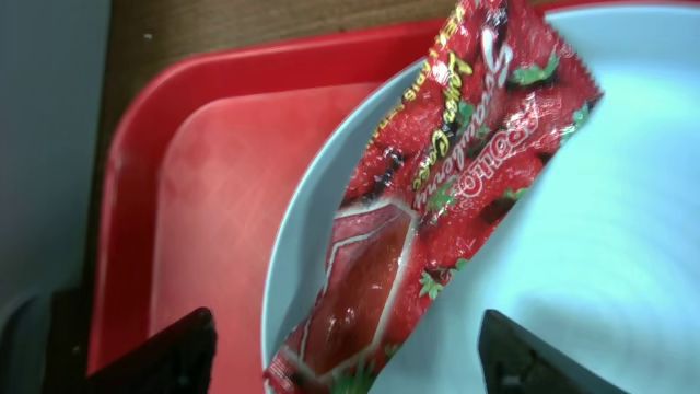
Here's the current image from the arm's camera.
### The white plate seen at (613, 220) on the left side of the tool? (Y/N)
N

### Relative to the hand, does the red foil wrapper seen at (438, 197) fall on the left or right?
right

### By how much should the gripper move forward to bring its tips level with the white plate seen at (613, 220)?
around 0.9 inches

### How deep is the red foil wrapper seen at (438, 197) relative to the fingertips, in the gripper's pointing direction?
around 0.8 inches

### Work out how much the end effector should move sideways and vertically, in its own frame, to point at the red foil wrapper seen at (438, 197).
right: 1.0 inches, up: 1.1 inches

